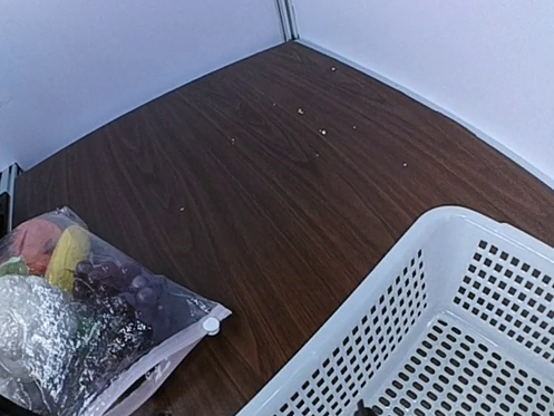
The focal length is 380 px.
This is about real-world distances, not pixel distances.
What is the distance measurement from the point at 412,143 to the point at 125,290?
0.42m

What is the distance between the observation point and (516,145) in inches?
18.44

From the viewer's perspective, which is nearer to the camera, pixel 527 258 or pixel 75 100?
pixel 527 258

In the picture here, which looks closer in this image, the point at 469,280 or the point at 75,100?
the point at 469,280

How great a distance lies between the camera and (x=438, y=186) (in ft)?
1.48

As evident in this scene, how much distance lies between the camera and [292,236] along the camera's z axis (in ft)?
1.43

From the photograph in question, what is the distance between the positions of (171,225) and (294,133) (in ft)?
0.77

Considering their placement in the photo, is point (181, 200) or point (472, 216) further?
point (181, 200)

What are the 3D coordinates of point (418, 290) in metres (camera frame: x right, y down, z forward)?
(0.121, 0.069, 0.301)

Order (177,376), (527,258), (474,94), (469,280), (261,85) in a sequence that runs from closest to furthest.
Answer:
(527,258) < (469,280) < (177,376) < (474,94) < (261,85)

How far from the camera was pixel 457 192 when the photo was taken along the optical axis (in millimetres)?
440

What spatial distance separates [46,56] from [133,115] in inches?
9.06

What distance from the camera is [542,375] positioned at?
0.26m

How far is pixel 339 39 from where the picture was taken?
0.74 metres

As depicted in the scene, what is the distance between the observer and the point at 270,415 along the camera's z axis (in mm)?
211

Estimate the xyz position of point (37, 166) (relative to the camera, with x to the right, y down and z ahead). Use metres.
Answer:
(-0.494, -0.091, 0.673)

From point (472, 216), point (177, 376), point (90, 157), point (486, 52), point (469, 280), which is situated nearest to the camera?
point (472, 216)

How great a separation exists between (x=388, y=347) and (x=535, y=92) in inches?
14.99

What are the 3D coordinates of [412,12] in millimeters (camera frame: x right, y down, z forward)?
(219, -313, 527)

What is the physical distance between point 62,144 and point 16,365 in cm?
59.8

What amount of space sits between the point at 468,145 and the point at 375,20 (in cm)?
29.0

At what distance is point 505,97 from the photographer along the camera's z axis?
0.45m

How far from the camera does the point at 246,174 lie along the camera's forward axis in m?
0.53
